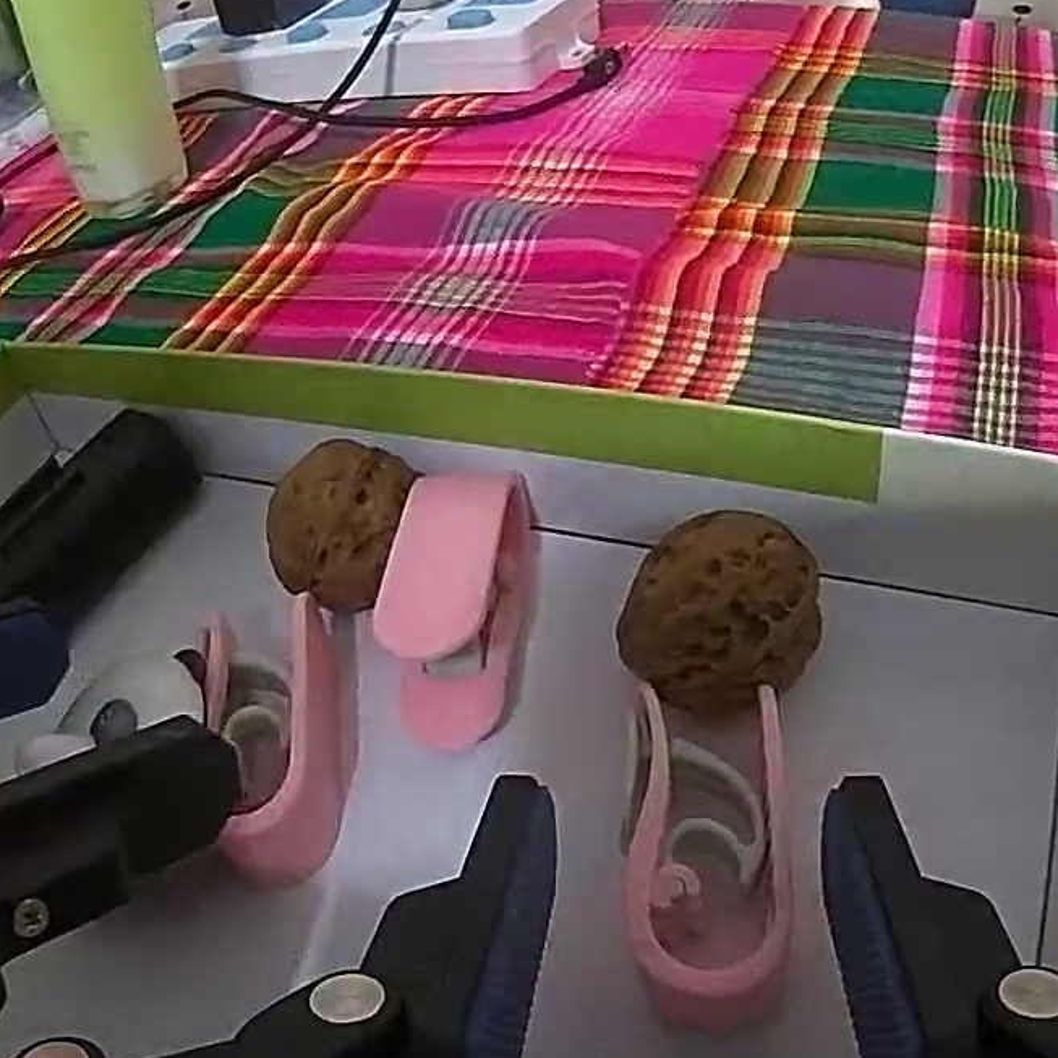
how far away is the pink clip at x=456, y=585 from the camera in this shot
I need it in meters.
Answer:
approximately 0.147 meters
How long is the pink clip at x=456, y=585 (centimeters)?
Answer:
approximately 4.5 centimeters
